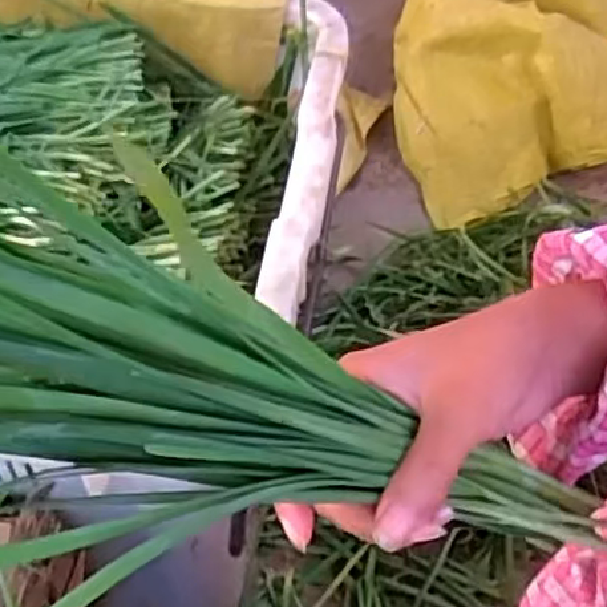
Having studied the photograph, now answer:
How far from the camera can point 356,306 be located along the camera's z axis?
958 millimetres

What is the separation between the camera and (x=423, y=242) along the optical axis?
1038 mm

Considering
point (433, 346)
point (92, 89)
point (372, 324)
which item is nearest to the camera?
point (433, 346)

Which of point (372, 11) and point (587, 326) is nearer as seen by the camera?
point (587, 326)

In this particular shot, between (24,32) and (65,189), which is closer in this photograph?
(65,189)

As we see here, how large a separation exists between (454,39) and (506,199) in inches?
9.09

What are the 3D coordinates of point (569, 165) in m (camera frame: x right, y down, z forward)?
(0.344, -0.179, 1.127)

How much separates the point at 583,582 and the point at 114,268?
0.24 m

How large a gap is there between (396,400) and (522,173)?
896 millimetres

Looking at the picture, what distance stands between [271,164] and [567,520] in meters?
0.52

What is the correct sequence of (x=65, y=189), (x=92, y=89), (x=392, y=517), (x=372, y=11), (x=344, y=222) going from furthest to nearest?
(x=372, y=11) → (x=344, y=222) → (x=92, y=89) → (x=65, y=189) → (x=392, y=517)

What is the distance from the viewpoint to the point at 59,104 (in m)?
0.71

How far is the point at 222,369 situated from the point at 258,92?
618mm

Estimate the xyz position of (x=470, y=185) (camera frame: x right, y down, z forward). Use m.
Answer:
(0.217, -0.153, 1.129)

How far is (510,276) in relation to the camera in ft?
2.96

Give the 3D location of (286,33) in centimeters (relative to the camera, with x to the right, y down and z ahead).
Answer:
(-1.5, -24.0, 76.9)

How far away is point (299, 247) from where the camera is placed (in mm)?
554

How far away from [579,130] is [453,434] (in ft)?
2.96

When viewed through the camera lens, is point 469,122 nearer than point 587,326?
No

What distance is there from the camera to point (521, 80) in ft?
3.75

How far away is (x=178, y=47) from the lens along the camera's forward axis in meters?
0.80

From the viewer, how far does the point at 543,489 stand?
337 mm

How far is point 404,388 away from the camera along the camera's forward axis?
11.86 inches
